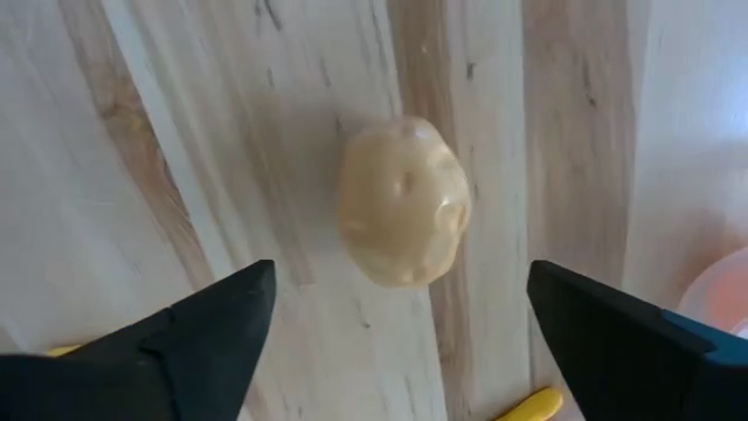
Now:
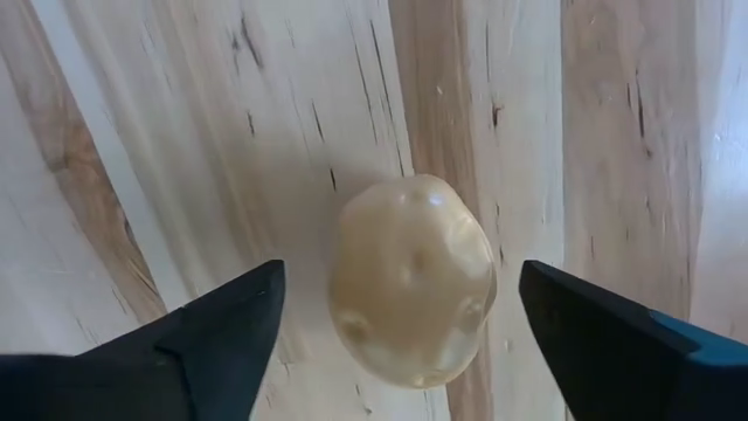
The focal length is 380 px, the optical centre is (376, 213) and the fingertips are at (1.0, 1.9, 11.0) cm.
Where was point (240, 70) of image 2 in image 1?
[261, 33]
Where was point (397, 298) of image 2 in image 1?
[391, 212]
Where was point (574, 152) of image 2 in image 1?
[533, 101]
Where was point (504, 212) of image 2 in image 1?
[477, 151]
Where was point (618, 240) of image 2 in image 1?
[569, 174]
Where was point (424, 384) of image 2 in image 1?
[413, 280]
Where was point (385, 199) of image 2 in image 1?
[380, 134]
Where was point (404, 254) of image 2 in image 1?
[396, 174]
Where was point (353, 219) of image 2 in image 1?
[354, 152]
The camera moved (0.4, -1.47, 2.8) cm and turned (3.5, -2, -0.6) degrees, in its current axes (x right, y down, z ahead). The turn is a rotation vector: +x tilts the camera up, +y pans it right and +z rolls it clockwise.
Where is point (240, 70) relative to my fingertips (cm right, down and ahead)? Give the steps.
In image 1: (261, 33)
Lens distortion: small
Corrected for the turn = (261, 33) rotated by (-3.5, 2, 0.6) degrees = (280, 61)
Shift in x = 280 - 240 = 40 px
Pixels from centre = 280 - 376 = -96 px
Depth = (focal length * move right - pixels from centre * move ahead) / shift = (380 * 0.4 - (-96) * 2.8) / 40 = (152 - (-268.8)) / 40 = 420.8 / 40 = 10.5 cm
Right of the camera = (x - centre x) * depth / focal length = (240 - 376) * 10.5 / 380 = -3.8 cm
Down from the camera = (y - centre y) * depth / focal length = (70 - 213) * 10.5 / 380 = -4.0 cm
From the fingertips = (right, down, depth) - fingertips = (-3.8, -4.0, 10.5) - (1.0, 1.9, 11.0) = (-4.8, -5.9, -0.5) cm
Would the fingertips close on that exact spot? no
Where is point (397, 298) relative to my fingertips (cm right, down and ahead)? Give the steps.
In image 1: (391, 212)
Lens distortion: small
Corrected for the turn = (391, 212) rotated by (-3.5, 2, 0.6) degrees = (404, 235)
Shift in y = 235 - 298 = -63 px
Pixels from centre = 235 - 213 = 22 px
Depth = (focal length * move down - pixels from centre * move ahead) / shift = (380 * (-1.47) - 22 * 2.8) / (-63) = (-558.6 - 61.6) / (-63) = -620.2 / (-63) = 9.8 cm
Right of the camera = (x - centre x) * depth / focal length = (397 - 376) * 9.8 / 380 = 0.5 cm
Down from the camera = (y - centre y) * depth / focal length = (298 - 213) * 9.8 / 380 = 2.2 cm
From the fingertips = (right, down, depth) - fingertips = (0.5, 2.2, 9.8) - (1.0, 1.9, 11.0) = (-0.5, 0.3, -1.2) cm
Would the fingertips close on that exact spot? yes
